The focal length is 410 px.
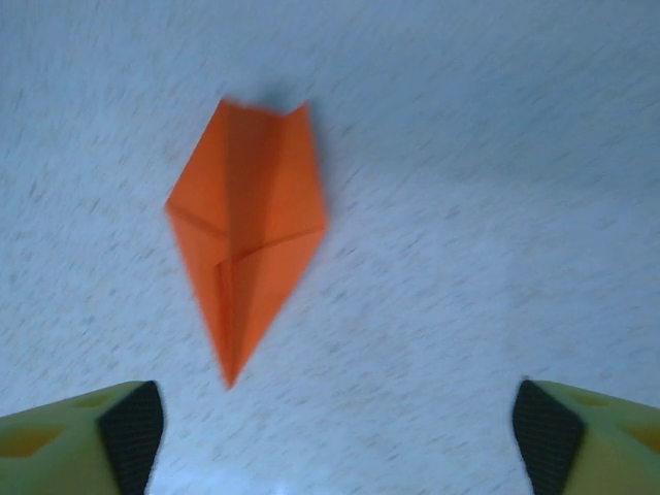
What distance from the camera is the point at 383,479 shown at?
27.6 centimetres

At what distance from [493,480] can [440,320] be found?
0.113m

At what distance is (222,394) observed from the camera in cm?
29.0

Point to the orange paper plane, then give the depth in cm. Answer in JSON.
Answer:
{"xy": [249, 237], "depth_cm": 28.5}

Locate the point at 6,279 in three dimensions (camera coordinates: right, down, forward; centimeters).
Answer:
(-25.3, 2.2, 31.1)

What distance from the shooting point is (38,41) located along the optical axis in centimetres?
34.0

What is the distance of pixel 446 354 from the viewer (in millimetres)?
286

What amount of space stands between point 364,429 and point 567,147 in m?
0.256

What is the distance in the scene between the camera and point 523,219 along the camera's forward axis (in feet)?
0.972

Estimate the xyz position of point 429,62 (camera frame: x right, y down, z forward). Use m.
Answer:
(0.078, -0.150, 0.318)

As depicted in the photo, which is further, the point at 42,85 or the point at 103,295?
the point at 42,85

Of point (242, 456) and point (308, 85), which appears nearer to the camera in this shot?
point (242, 456)

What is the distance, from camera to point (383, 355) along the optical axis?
288mm

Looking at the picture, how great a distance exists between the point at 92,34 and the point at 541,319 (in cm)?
42.5

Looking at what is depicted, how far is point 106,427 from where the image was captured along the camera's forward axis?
7.6 centimetres

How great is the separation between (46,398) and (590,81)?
476 mm

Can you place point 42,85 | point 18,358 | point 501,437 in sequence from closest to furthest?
point 501,437
point 18,358
point 42,85

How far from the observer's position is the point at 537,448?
0.086 meters
